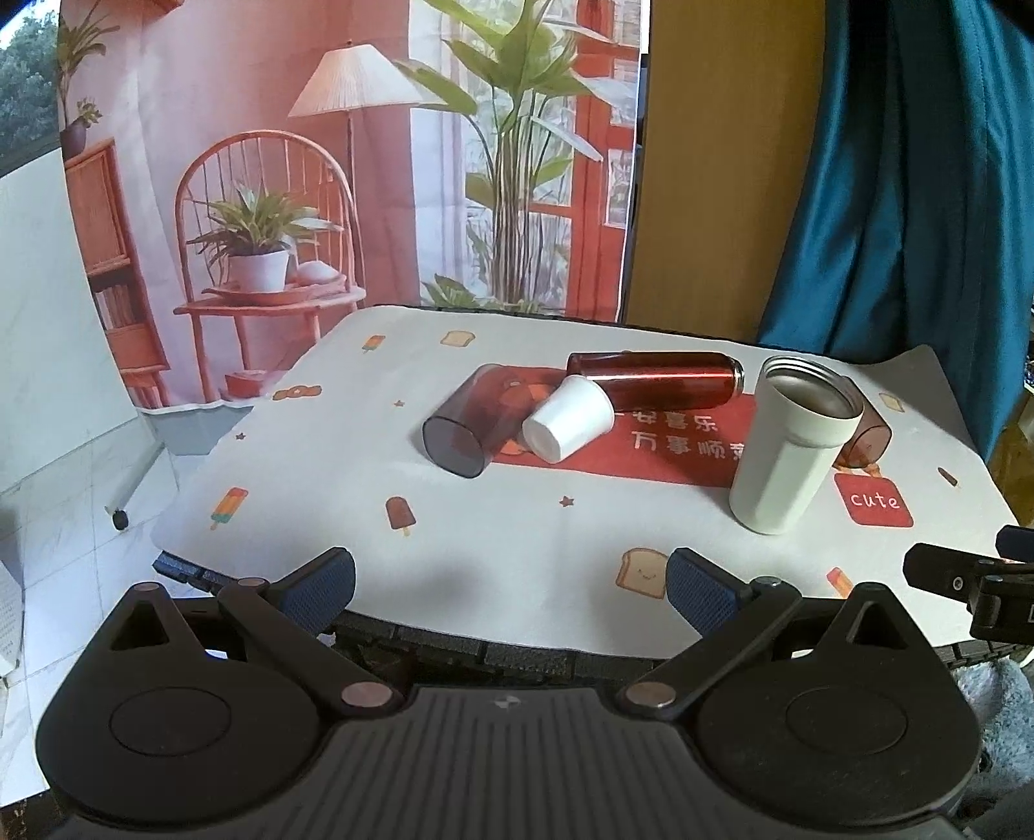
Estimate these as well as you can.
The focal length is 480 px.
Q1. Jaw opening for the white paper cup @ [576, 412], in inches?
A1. Somewhere near 2.2 in.

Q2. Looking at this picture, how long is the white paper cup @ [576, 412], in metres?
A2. 0.086 m.

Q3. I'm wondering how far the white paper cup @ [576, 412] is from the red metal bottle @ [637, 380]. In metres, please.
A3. The distance is about 0.098 m.

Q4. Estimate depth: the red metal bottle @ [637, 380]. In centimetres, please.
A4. 48.5 cm or so.

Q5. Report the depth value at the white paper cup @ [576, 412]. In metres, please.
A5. The camera is 0.430 m from the white paper cup @ [576, 412].

